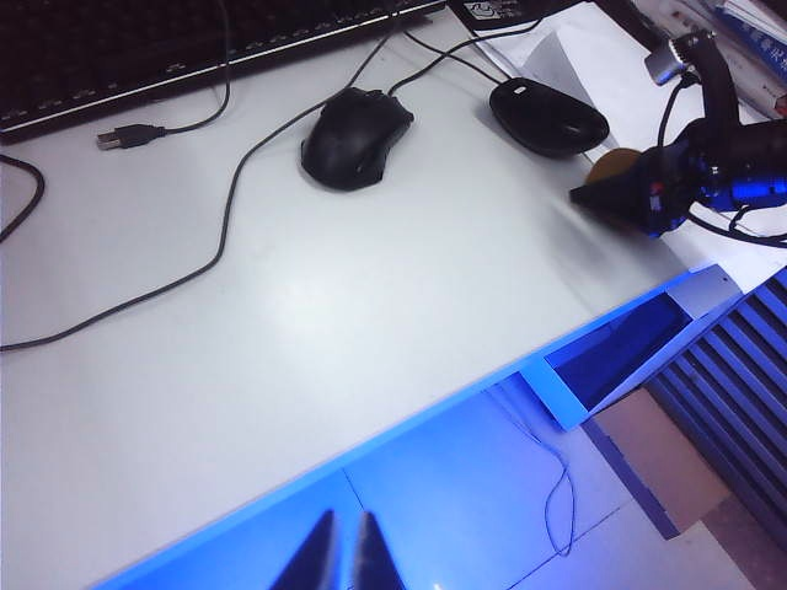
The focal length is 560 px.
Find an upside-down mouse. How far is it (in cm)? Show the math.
Pixel: (550, 113)
Endpoints: (491, 93), (596, 146)
Size in the image = sqrt((596 - 491)^2 + (146 - 93)^2) = 118 px
Actual size ≈ 10.3 cm
Distance = focal length * actual size / size in the image = 560 * 10.3 / 118 = 48.9 cm
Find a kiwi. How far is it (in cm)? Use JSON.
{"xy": [611, 166], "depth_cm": 44.3}
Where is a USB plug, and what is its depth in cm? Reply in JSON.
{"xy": [129, 138], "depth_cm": 39.9}
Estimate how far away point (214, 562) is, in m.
0.915
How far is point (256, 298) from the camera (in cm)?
35.2
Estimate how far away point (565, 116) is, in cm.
47.9
